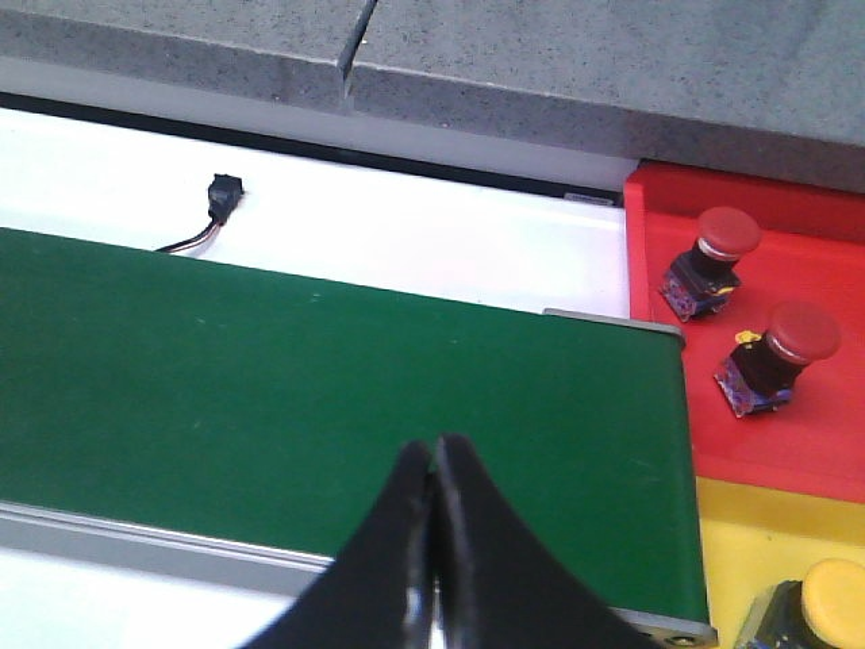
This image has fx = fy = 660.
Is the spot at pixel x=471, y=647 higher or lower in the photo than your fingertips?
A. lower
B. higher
A

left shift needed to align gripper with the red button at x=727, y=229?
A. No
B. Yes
A

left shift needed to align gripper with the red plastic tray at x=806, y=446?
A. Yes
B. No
B

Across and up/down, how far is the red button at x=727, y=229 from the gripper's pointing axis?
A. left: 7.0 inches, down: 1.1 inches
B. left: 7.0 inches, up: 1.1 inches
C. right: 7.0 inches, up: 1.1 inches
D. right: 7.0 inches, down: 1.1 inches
D

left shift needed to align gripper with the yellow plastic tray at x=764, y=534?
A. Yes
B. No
B

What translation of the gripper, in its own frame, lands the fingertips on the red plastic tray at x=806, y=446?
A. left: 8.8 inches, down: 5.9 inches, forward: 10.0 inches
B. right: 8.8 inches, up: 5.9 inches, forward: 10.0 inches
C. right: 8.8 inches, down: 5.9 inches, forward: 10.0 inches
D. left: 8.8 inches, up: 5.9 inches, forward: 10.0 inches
C

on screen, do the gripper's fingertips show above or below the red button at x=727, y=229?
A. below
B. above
A

